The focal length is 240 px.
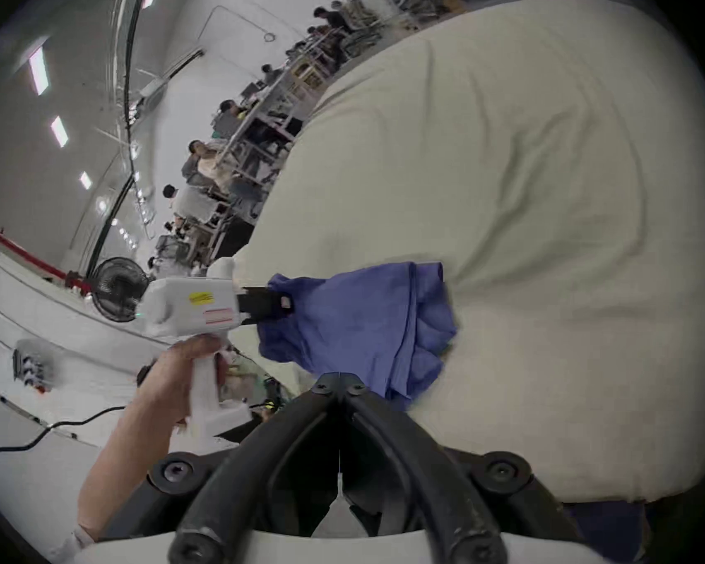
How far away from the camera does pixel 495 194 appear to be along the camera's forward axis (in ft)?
0.878

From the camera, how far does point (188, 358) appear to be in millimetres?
220

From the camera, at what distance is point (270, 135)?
2353 millimetres

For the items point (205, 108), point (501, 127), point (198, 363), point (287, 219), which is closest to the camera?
point (198, 363)

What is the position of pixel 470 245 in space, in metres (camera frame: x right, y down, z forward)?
(0.152, -0.046, 0.276)

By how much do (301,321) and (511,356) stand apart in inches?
11.20

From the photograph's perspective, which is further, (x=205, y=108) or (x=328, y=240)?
(x=205, y=108)

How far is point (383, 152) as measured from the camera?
46.5cm

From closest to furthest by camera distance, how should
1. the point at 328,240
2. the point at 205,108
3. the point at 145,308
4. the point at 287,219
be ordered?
the point at 145,308 → the point at 328,240 → the point at 287,219 → the point at 205,108

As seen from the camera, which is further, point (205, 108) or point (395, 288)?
point (205, 108)

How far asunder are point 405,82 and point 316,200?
451 millimetres

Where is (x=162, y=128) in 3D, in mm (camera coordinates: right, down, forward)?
(-7818, -6448, 6159)

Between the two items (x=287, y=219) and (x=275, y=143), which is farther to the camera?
(x=275, y=143)

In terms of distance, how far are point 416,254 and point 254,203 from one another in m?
2.605

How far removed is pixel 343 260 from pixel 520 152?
352mm

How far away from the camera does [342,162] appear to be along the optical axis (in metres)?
0.575

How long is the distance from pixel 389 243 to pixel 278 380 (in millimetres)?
349

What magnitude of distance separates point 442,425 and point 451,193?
31.3 cm

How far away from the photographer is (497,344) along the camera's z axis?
0.220m

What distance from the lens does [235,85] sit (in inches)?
231.55

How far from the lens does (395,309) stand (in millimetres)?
285

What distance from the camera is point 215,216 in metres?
2.927

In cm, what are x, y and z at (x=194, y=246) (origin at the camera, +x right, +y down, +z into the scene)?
(-294.1, -65.4, 370.7)
